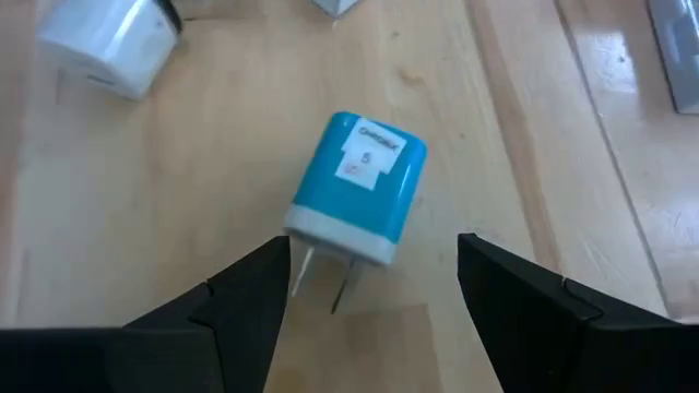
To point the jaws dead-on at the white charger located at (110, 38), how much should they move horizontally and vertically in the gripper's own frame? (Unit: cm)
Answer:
left 9 cm, up 6 cm
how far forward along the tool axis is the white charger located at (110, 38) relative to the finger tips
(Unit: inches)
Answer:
1 in
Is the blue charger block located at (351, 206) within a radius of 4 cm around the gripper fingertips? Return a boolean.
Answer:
true
